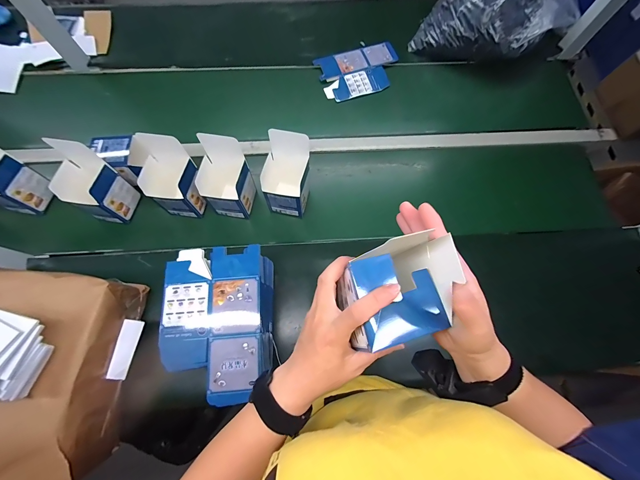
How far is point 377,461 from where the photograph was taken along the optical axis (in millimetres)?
195

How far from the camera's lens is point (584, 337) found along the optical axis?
0.808 m

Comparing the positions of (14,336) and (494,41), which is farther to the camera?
(494,41)

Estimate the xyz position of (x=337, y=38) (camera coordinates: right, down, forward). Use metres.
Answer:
(0.051, -0.591, 0.790)

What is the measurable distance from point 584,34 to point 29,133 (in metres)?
1.503

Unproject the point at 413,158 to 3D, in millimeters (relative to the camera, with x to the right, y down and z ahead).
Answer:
(241, -210, 696)

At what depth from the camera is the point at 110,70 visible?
2.400ft

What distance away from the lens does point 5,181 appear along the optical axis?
540mm

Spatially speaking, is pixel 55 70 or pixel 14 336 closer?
pixel 14 336

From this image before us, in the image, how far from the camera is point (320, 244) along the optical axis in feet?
1.993

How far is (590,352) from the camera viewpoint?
0.823 m

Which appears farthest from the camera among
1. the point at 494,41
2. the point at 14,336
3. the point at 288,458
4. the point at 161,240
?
the point at 494,41

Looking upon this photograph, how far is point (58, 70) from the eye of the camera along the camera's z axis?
0.732 meters

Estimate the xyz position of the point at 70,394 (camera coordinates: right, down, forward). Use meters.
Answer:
(-0.388, 0.240, 0.419)

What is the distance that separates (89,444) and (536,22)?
1272 mm

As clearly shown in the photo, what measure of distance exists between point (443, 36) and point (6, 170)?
1063 mm

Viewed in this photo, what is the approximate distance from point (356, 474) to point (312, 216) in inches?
21.08

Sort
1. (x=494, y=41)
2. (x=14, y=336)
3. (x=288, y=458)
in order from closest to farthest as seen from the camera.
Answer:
(x=288, y=458), (x=14, y=336), (x=494, y=41)

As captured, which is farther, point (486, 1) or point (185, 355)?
point (486, 1)

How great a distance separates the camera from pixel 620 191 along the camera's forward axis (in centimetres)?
102.1

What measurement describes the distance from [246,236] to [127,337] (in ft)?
0.993

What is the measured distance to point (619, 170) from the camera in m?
0.980

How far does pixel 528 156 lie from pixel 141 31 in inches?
45.88
